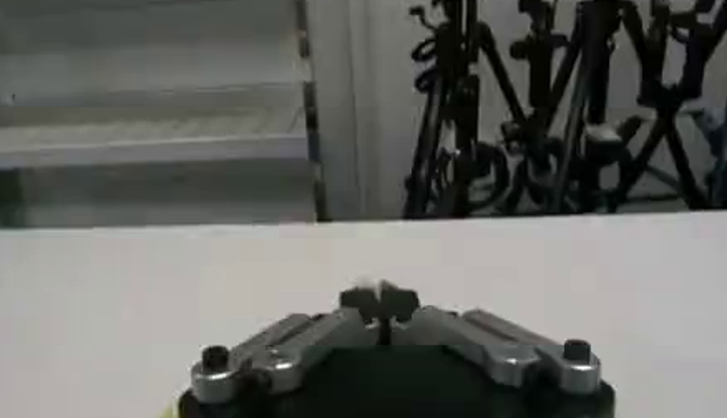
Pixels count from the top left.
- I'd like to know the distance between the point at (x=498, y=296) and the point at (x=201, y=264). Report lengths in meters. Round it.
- 0.24 meters
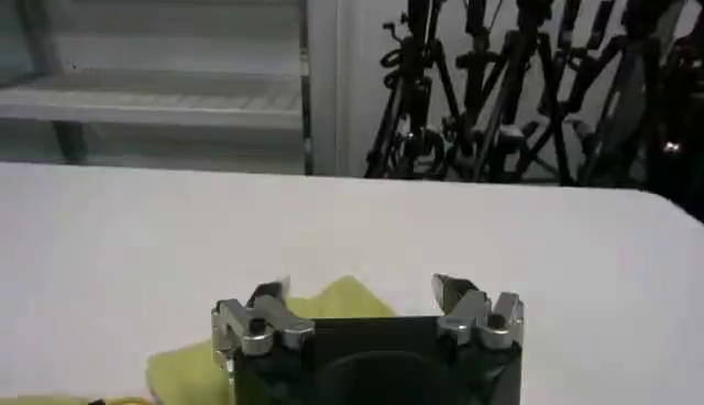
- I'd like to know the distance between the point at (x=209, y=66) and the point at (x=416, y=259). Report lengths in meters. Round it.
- 1.13 meters
